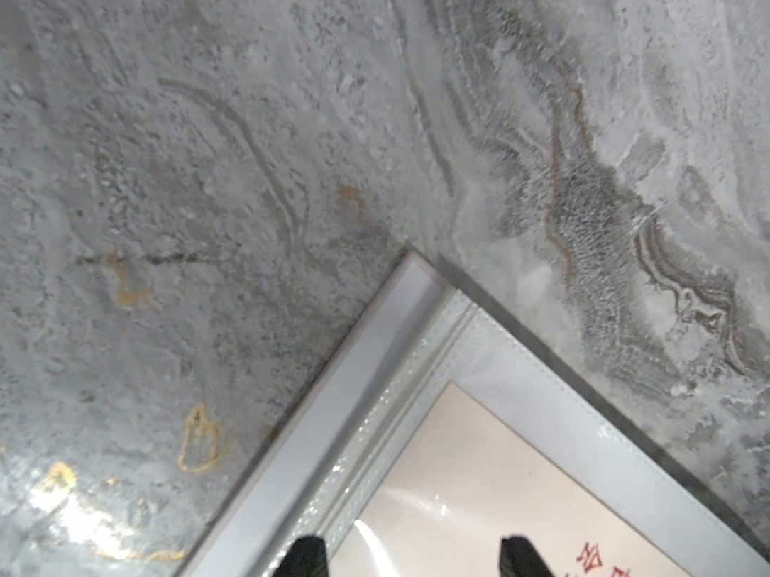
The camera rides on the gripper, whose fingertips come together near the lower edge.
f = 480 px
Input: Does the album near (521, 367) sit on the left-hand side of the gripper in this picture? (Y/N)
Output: N
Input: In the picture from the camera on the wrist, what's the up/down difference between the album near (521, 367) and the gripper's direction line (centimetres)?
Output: 0.6 cm up
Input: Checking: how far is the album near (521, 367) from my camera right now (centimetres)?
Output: 14.4 cm
